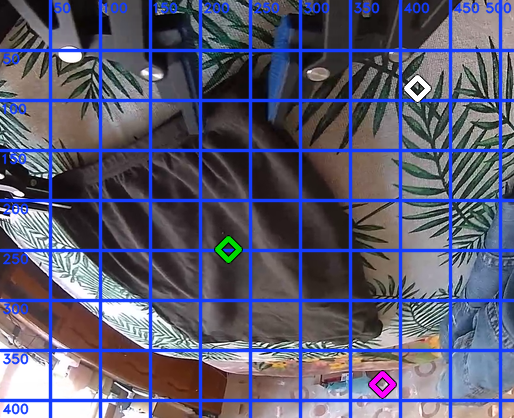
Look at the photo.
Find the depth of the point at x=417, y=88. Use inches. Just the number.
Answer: 4.1
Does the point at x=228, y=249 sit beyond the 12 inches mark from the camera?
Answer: no
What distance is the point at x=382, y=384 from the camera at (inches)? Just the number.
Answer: 55.7
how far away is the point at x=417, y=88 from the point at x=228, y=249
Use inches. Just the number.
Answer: 6.0
